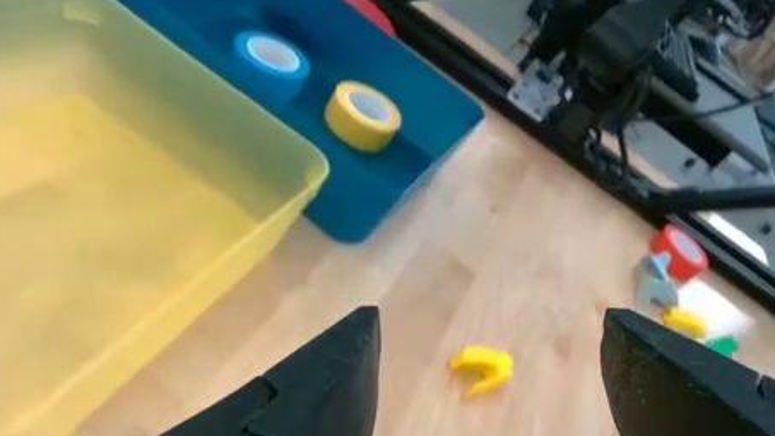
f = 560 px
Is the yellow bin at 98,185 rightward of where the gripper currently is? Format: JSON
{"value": false}
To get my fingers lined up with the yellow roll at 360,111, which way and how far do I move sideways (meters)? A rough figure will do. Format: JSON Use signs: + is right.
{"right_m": -0.07}
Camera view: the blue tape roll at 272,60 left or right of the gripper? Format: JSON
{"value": "left"}
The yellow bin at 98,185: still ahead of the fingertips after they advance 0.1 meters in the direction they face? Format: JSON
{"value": true}
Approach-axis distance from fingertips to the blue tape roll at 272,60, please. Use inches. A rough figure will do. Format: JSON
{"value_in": 14}
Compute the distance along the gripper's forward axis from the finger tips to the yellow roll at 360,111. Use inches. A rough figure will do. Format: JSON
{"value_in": 14}
